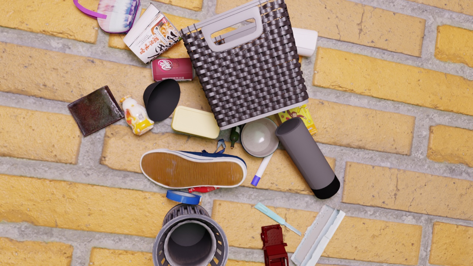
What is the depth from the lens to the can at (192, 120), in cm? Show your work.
Opposite edges: (172, 118), (220, 129)
Actual size parallel to the image plane ≈ 13.3 cm
Apparent size = √((220 - 172)² + (129 - 118)²) = 49 px
Focal length ≈ 340 px
Distance = focal length · actual size / apparent size = 340 · 13.3 / 49 = 92.3 cm
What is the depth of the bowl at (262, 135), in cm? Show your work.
Opposite edges: (261, 118), (261, 157)
Actual size parallel to the image plane ≈ 11.4 cm
Apparent size = 157 - 118 = 39 px
Distance = focal length · actual size / apparent size = 340 · 11.4 / 39 = 99.4 cm
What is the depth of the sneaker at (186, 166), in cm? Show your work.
Opposite edges: (140, 168), (246, 170)
Actual size parallel to the image plane ≈ 29.2 cm
Apparent size = √((246 - 140)² + (170 - 168)²) = 106 px
Distance = focal length · actual size / apparent size = 340 · 29.2 / 106 = 93.7 cm
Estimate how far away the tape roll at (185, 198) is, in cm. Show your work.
Opposite edges: (166, 193), (200, 201)
Actual size parallel to the image plane ≈ 9.5 cm
Apparent size = √((200 - 166)² + (201 - 193)²) = 35 px
Distance = focal length · actual size / apparent size = 340 · 9.5 / 35 = 92.3 cm
